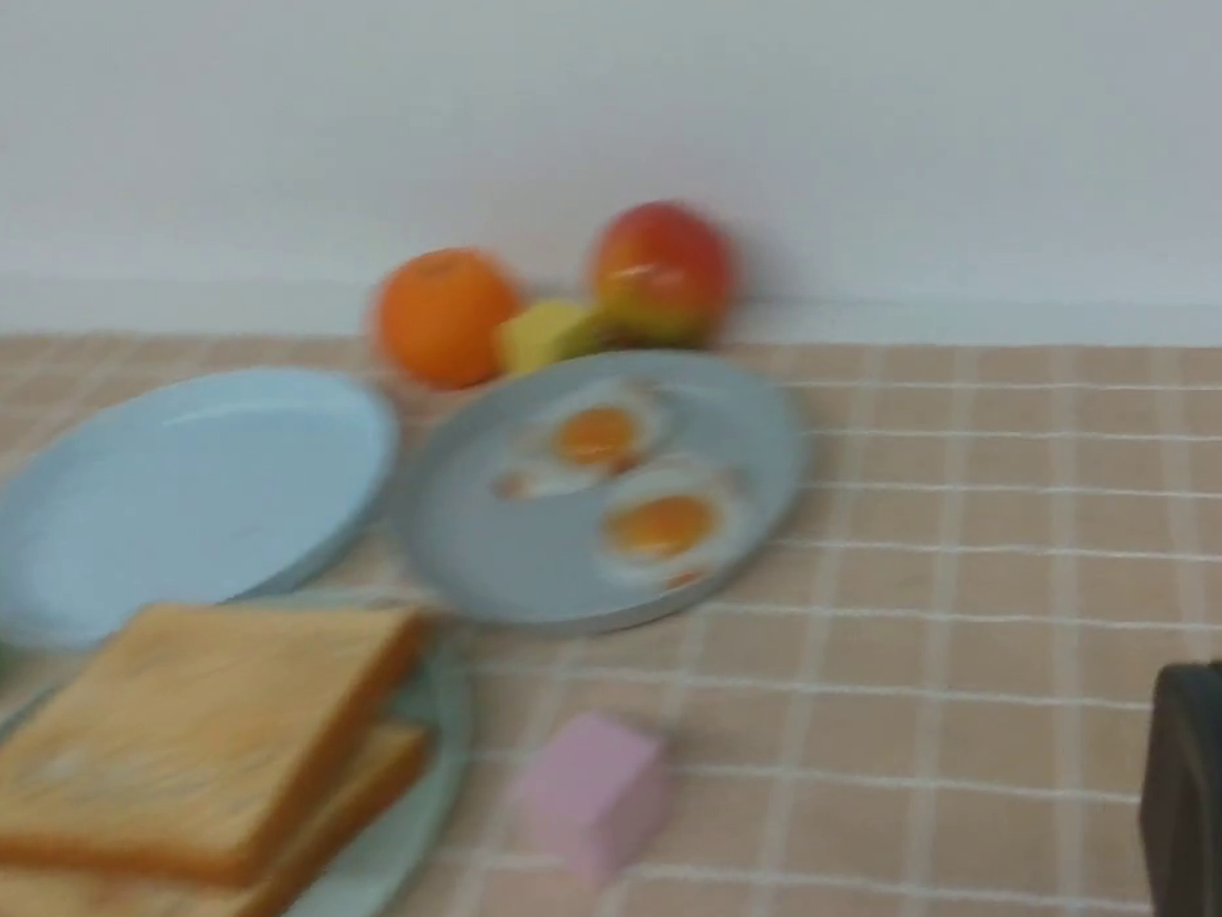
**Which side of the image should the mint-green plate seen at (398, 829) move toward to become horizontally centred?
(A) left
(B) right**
(B)

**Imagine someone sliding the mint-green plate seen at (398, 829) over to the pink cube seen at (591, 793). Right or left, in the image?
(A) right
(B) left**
(A)

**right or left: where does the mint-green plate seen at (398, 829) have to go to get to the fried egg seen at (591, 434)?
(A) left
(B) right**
(B)

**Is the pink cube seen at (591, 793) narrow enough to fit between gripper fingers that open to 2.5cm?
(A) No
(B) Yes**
(A)

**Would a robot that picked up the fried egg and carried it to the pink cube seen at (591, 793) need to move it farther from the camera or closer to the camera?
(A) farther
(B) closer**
(B)

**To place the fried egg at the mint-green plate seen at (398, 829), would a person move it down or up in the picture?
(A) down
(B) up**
(A)

